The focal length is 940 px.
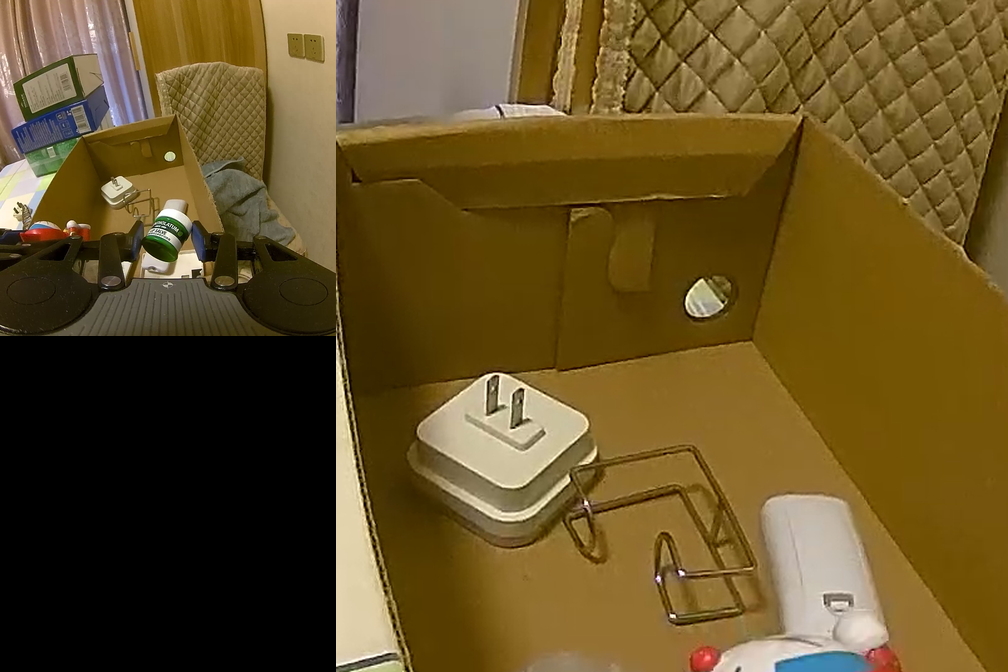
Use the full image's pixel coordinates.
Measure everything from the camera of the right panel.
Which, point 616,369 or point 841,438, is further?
point 616,369

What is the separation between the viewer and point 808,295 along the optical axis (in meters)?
0.432

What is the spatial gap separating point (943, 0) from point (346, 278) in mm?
574

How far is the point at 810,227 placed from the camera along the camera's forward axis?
42.5 cm

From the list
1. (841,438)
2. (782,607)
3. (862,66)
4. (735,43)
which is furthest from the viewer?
(862,66)

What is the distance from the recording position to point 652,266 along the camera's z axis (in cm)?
43.6

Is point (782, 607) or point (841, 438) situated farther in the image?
point (841, 438)

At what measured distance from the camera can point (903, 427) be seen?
371mm

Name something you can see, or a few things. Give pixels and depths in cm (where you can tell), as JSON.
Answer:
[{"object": "open cardboard box", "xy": [949, 341], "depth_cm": 33.7}, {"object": "white tube", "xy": [817, 558], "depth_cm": 34.3}, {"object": "white plug adapter", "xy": [504, 461], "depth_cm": 35.4}, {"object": "wire holder", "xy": [673, 534]}]

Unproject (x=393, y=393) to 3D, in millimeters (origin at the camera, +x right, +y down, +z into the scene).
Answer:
(-127, 23, 414)

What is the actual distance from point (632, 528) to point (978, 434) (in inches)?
5.60

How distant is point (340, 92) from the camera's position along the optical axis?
4.668 feet

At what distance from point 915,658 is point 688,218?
0.217m

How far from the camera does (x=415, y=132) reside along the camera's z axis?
1.167ft

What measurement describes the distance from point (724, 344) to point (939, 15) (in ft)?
1.423

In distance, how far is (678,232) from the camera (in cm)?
42.9

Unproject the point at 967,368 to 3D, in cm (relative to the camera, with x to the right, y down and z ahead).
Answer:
(10.7, 1.0, 33.0)

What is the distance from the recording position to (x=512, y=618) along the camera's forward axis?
328 mm
